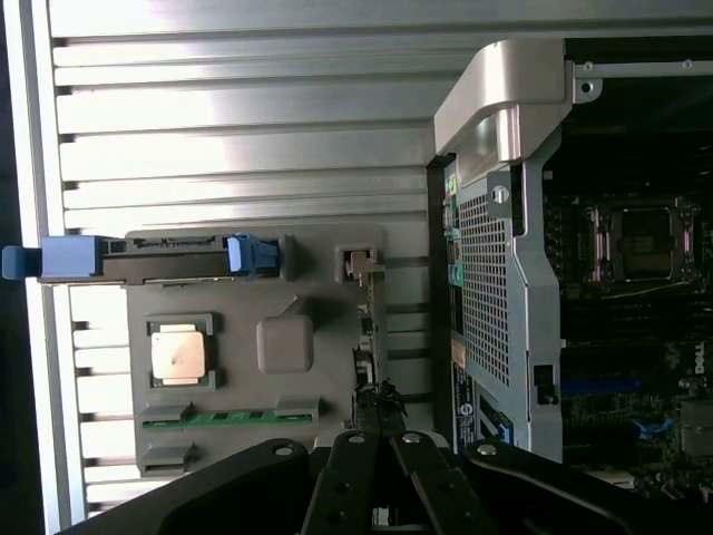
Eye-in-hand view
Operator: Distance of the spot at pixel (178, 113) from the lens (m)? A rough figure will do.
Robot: About 0.37 meters.
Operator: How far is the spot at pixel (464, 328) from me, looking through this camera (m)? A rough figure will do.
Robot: 0.32 meters, roughly.
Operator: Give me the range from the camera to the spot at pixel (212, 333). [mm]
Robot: The camera is 360 millimeters from the spot at pixel (212, 333).
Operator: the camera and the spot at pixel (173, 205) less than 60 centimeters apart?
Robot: yes
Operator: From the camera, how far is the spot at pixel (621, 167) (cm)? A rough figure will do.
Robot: About 36 centimeters.
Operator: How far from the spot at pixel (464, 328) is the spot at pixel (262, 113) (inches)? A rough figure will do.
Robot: Close to 10 inches.
